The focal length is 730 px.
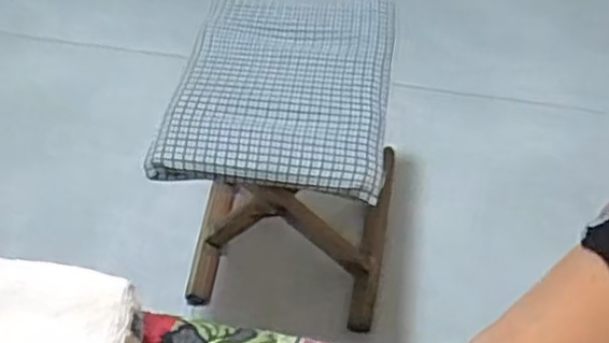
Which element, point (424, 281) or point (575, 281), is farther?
point (424, 281)

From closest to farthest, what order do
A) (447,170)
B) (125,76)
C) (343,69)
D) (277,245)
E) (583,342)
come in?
(583,342), (343,69), (277,245), (447,170), (125,76)

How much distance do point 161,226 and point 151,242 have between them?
29 millimetres

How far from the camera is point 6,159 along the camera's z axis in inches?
45.30

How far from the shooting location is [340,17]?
0.848 meters

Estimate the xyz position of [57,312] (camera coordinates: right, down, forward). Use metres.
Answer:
(-0.126, 0.072, 0.368)

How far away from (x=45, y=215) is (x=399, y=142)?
54.7 cm

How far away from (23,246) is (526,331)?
876mm

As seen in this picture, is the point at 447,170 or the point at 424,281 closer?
the point at 424,281

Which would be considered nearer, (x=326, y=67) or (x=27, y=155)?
(x=326, y=67)

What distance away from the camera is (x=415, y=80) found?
1195 mm

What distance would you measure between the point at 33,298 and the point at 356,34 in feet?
1.784

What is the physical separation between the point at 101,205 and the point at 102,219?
0.083ft

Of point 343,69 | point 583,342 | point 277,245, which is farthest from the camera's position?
point 277,245

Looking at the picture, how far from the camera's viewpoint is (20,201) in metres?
1.108

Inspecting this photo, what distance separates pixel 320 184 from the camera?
70.2 centimetres

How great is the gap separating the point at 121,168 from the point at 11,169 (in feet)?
0.575

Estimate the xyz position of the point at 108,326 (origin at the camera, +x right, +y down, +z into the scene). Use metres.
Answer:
(-0.099, 0.078, 0.365)

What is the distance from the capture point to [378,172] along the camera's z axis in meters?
0.702

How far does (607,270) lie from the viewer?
0.345m

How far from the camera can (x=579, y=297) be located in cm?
34.9

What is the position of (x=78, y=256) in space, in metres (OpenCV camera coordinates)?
(-0.328, 0.123, 1.048)

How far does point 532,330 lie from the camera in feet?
1.170
